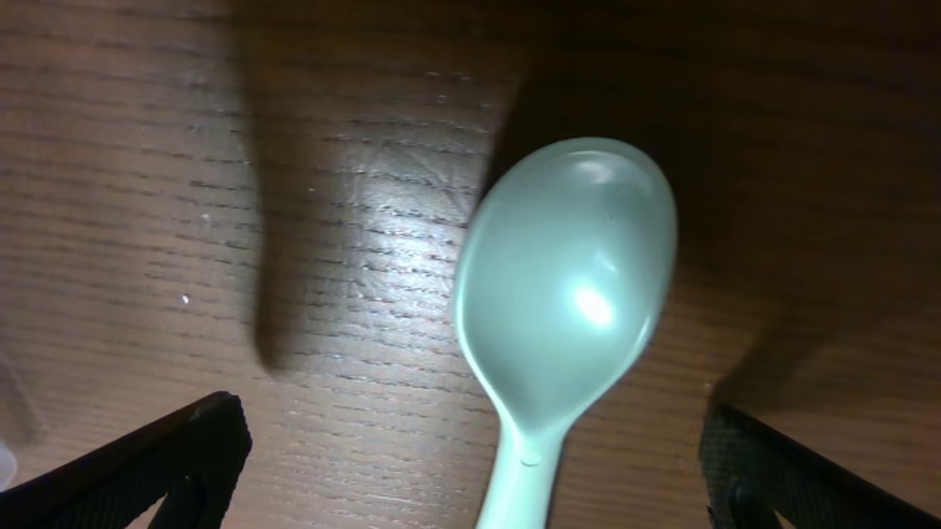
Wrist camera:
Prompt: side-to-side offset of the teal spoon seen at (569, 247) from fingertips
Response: 1.5cm to the right

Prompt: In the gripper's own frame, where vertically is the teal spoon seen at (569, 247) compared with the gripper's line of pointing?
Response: 4.4cm up

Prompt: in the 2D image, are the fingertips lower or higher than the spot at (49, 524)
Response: higher

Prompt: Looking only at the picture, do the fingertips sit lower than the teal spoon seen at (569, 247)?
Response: yes

